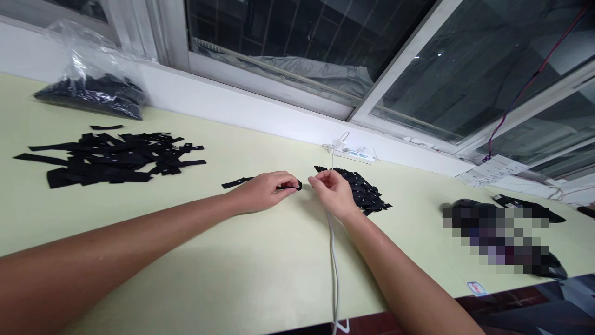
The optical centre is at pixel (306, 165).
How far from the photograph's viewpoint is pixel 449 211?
48.7 centimetres

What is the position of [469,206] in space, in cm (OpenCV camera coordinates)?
(51.5, 17.2, 46.9)

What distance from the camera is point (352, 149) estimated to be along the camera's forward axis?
2.314 feet

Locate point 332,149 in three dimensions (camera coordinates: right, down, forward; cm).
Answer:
(11.0, -9.2, 61.8)

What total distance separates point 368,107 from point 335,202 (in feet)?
1.89

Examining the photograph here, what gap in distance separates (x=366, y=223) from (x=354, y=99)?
0.77 m

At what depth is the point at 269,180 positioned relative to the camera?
260 millimetres

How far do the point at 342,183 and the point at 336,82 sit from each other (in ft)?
2.49

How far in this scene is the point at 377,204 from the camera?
41.5 centimetres

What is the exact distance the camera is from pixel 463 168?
38.17 inches

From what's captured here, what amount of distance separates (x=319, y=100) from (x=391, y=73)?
268 mm

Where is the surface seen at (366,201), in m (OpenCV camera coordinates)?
(0.166, 0.130, 0.405)

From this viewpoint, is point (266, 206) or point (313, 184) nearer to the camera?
point (266, 206)

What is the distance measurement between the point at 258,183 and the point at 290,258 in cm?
16.4

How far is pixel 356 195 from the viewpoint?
407mm

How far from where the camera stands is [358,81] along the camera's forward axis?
0.72m

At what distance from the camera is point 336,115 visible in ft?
2.21

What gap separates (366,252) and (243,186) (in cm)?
24.5

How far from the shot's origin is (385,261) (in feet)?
0.72
